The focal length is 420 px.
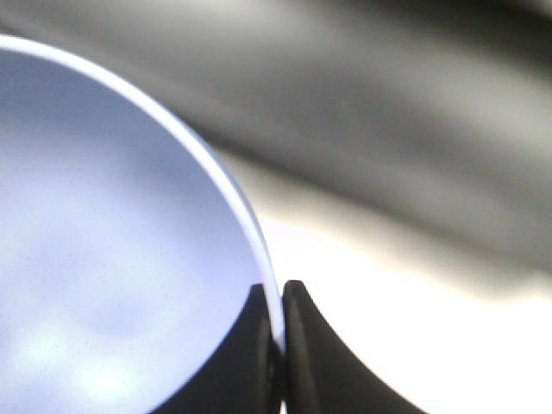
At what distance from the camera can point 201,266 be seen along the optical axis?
0.445ft

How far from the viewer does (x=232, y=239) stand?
12.6 centimetres

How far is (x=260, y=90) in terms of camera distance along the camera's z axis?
263mm

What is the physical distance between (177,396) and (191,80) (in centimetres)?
22.9

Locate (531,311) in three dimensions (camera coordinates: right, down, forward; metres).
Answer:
(0.170, 0.077, 0.287)

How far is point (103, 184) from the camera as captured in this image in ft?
0.442

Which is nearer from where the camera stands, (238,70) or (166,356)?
(166,356)

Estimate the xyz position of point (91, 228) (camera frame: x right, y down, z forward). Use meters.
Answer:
(-0.062, 0.010, 0.141)

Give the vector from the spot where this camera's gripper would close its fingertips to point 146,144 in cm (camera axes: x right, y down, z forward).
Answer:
(-3.9, -4.7, 0.6)

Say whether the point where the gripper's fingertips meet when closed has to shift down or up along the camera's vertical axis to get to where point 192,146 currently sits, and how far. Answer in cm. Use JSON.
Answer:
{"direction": "up", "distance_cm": 4.4}

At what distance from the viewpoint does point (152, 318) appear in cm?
14.4

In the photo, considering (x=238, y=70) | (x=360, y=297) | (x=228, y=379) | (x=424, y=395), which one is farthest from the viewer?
(x=424, y=395)

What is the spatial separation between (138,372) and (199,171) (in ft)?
0.248

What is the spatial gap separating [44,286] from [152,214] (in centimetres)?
4.8

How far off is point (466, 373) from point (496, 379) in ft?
0.071

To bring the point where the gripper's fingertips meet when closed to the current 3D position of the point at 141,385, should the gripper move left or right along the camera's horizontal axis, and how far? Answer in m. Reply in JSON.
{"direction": "left", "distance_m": 0.048}

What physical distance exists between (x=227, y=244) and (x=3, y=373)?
0.302ft

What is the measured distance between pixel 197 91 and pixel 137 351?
0.558 ft

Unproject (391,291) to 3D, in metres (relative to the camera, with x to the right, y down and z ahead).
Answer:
(0.079, 0.066, 0.299)

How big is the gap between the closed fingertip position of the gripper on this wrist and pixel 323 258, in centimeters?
18.4

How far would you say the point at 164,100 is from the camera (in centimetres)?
27.5

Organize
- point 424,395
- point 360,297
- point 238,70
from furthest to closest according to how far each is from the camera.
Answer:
1. point 424,395
2. point 360,297
3. point 238,70

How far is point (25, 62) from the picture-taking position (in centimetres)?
11.0

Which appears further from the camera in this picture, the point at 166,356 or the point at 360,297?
the point at 360,297

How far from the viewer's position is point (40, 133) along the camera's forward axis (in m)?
0.127

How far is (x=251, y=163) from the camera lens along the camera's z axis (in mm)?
279
